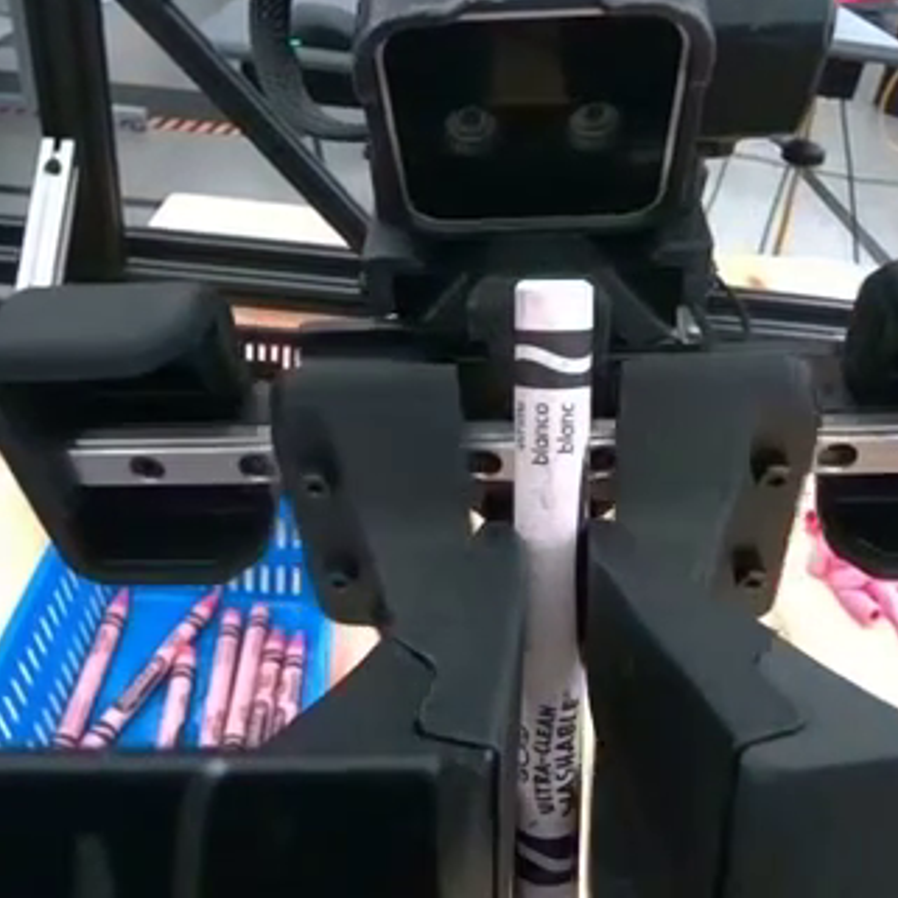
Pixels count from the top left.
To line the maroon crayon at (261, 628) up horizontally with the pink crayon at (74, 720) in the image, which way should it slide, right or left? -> Left
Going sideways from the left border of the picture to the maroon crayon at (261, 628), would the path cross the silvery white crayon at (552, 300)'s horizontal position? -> No
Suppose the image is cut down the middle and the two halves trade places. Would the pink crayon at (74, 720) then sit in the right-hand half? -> Yes
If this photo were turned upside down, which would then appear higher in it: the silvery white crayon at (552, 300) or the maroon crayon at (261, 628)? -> The maroon crayon
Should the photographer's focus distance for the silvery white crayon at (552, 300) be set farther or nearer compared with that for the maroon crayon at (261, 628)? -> Nearer
